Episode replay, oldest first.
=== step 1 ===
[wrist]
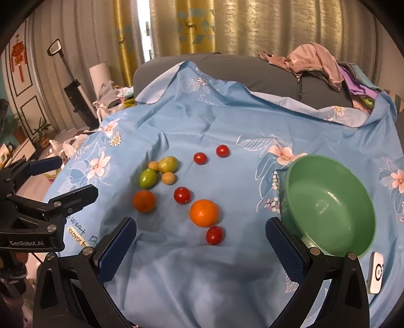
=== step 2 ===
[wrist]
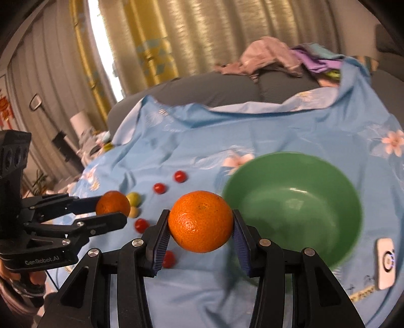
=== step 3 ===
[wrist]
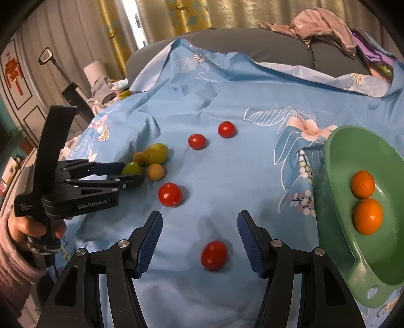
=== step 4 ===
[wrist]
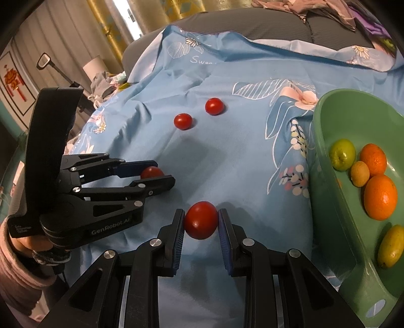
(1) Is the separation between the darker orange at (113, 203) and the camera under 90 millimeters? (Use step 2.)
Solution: No
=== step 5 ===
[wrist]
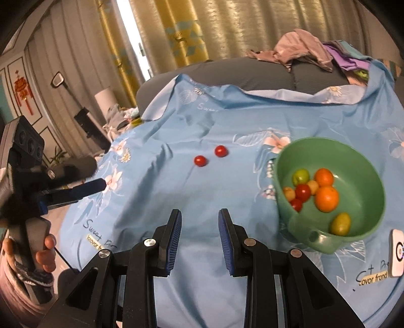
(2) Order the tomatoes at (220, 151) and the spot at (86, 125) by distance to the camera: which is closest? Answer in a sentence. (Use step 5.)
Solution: Comparing the tomatoes at (220, 151) with the spot at (86, 125), the nearer to the camera is the tomatoes at (220, 151).
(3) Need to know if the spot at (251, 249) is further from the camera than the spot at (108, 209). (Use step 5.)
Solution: No
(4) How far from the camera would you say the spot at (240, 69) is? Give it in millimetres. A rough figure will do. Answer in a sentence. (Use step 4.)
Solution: The scene depth at the spot at (240, 69) is 325 millimeters.
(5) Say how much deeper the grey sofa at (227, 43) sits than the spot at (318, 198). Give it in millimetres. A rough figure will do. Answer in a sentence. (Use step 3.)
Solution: The depth gap between the spot at (318, 198) and the farther grey sofa at (227, 43) is 262 millimeters.
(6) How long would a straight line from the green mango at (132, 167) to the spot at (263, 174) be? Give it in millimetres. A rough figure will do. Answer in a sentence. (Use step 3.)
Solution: Measured point to point, the green mango at (132, 167) and the spot at (263, 174) are 193 millimeters apart.
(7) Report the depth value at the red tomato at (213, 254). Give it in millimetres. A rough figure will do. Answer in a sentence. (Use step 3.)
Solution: Along the camera's viewing axis, the red tomato at (213, 254) is 132 millimeters out.
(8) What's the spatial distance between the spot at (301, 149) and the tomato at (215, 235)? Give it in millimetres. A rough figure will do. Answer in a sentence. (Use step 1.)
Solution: A straight line from the spot at (301, 149) to the tomato at (215, 235) would be 325 millimeters long.
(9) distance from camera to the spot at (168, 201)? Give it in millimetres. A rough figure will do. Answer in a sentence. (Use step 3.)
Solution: From the lens, the spot at (168, 201) is about 183 millimeters away.
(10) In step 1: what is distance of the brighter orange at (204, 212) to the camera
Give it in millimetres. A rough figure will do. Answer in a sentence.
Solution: The scene depth at the brighter orange at (204, 212) is 224 millimeters.
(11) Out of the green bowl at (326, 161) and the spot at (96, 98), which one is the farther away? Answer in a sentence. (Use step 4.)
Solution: Between the green bowl at (326, 161) and the spot at (96, 98), the more distant from the lens is the spot at (96, 98).
